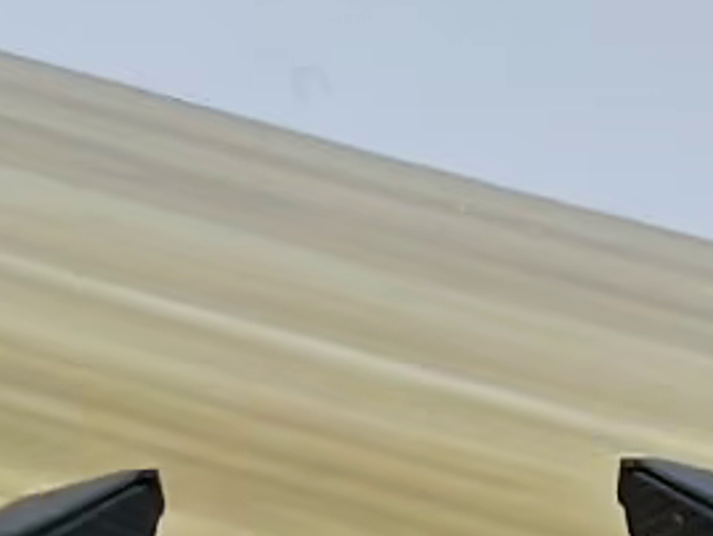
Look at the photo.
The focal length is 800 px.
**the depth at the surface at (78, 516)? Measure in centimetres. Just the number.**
7.9

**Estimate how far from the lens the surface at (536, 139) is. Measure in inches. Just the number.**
22.8

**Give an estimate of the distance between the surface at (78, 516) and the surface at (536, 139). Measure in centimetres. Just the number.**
53.6

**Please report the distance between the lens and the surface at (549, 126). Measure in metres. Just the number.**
0.575

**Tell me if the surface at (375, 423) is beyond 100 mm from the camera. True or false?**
true

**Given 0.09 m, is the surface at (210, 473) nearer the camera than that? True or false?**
false

